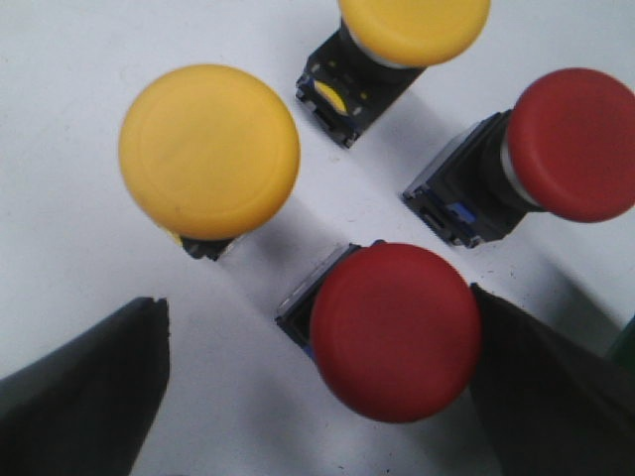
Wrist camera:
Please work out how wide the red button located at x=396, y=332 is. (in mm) approx. 38 mm
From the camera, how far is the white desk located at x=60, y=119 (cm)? approx. 17 cm
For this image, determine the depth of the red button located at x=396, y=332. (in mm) approx. 104 mm
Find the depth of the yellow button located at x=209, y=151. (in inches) approx. 4 in
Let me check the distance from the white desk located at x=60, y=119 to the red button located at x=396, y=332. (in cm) approx. 14 cm
